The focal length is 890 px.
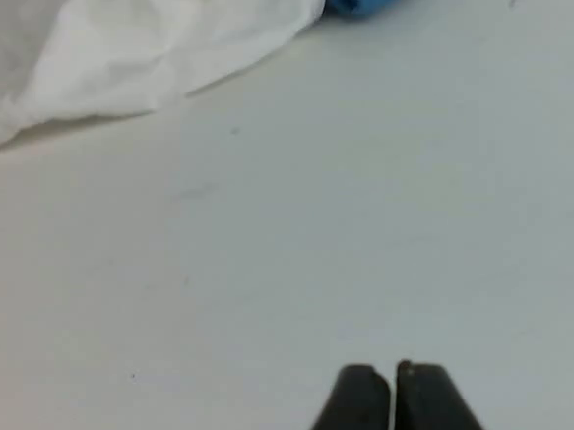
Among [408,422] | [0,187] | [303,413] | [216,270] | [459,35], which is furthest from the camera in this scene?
[459,35]

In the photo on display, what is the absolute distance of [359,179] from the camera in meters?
0.378

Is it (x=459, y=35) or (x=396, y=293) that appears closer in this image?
(x=396, y=293)

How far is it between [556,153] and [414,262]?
0.092 m

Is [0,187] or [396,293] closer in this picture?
[396,293]

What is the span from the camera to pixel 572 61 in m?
0.435

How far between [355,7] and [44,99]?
17.3 cm

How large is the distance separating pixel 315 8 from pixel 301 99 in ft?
0.240

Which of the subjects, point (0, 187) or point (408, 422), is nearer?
point (408, 422)

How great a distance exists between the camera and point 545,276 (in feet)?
1.037

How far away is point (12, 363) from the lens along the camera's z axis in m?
0.320

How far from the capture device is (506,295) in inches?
12.27

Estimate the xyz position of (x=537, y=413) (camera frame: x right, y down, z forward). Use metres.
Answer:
(0.077, 0.061, 0.269)

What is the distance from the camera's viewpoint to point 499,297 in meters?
0.311

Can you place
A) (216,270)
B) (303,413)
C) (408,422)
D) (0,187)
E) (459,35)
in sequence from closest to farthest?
1. (408,422)
2. (303,413)
3. (216,270)
4. (0,187)
5. (459,35)

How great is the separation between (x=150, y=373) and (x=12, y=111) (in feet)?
0.546

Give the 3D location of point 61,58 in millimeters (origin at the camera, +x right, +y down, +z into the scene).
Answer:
(-104, -73, 427)

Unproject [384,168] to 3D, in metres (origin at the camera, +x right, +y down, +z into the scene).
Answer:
(0.042, -0.020, 0.382)

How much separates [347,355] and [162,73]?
206 millimetres

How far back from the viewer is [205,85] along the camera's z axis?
1.504ft

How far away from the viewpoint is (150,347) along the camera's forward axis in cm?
31.7

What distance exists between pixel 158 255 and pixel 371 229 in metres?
0.085

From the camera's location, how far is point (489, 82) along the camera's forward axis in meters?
0.428
